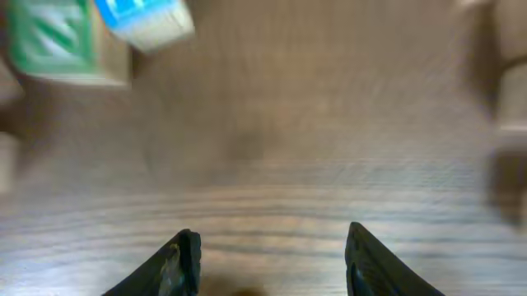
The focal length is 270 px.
how much do we shift the wrist sideways to center the fingers on the green block near (57, 45)
I need it in inches. Round it. left: 3
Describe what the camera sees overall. The blurry view looks down at a brown wooden surface with visible grain. Several blocks lie around the edges, some with coloured faces and some plain and pale, while the middle is mostly clear. Two dark gripper fingers reach in from the bottom edge.
Given the gripper's current pointing direction, how far ahead of the fingertips is the blue-topped block near (145, 20)? I need it in inches. Round it. Digits only. 2
Which side of the fingers is the blue-topped block near (145, 20) on, and how far over? I need it in inches. Round it. left: 2
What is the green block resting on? It is resting on a brown wooden surface.
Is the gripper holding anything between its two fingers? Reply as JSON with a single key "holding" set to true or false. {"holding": false}
